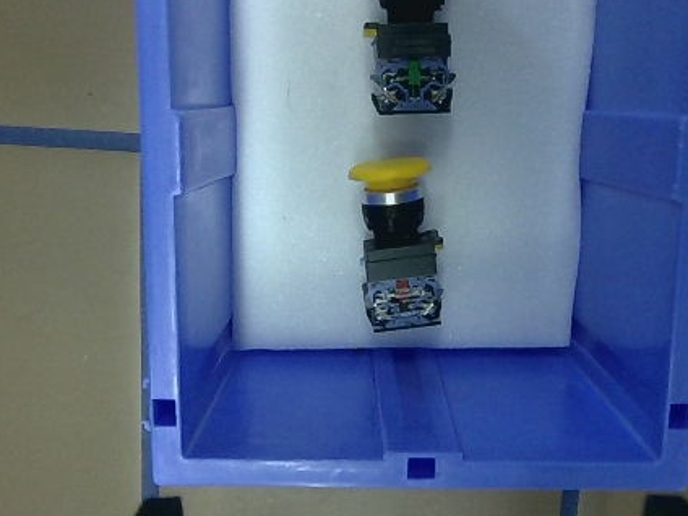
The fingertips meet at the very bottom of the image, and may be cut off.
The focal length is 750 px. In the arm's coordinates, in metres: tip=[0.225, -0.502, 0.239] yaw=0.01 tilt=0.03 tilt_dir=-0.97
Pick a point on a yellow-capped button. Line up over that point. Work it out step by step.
Yellow-capped button: at (391, 174)
Going straight down, the gripper lands at: (384, 310)
Gap right in the image ≈ 0.004 m
Gap up in the image ≈ 0.063 m
Image right, in the arm's axes = (cos(yaw), sin(yaw)) = (cos(0.01), sin(0.01)) = (1.000, 0.010)
Image up, in the arm's axes = (-sin(yaw), cos(yaw)) = (-0.010, 1.000)
Move = gap right · image right + gap up · image up = 0.004 · (1.000, 0.010) + 0.063 · (-0.010, 1.000) = (0.003, 0.063) m
New position = tip + move = (0.225, -0.502) + (0.003, 0.063) = (0.228, -0.439) m
Length of the move = √(0.003² + 0.063²) = 0.063 m
Lined up already (within 0.02 m)? 0.063 ≥ 0.02, so no
